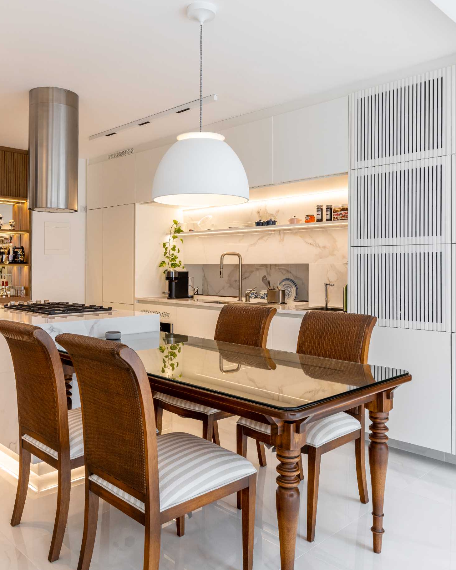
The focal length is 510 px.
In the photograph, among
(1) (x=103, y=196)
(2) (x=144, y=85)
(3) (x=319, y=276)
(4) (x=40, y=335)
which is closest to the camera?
(4) (x=40, y=335)

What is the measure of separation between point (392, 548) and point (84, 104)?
360 cm

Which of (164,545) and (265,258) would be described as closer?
(164,545)

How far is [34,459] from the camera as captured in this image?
2776mm

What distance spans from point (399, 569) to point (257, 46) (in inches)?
107

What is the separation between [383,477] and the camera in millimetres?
2140

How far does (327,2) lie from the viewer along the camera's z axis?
249 cm

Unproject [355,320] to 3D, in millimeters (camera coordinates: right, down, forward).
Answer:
(671, 186, 2712)

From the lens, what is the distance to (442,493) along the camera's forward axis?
2729 mm

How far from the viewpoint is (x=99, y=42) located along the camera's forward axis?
9.58 ft

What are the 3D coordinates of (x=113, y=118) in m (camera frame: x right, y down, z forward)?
(-0.98, -1.42, 4.34)

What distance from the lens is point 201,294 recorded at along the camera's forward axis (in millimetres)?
5610

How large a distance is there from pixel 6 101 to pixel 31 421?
273 cm

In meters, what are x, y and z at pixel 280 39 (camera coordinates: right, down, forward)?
(0.29, -1.37, 2.88)

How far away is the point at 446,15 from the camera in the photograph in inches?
100

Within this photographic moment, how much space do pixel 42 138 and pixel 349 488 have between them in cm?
298

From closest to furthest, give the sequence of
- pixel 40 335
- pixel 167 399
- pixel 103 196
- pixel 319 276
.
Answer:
pixel 40 335, pixel 167 399, pixel 319 276, pixel 103 196

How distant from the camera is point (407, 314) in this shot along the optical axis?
130 inches

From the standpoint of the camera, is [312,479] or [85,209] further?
[85,209]

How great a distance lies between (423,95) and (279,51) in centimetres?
95

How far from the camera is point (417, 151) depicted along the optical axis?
3269 mm

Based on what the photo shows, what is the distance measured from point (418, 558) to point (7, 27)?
128 inches

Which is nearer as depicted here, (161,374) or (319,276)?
(161,374)
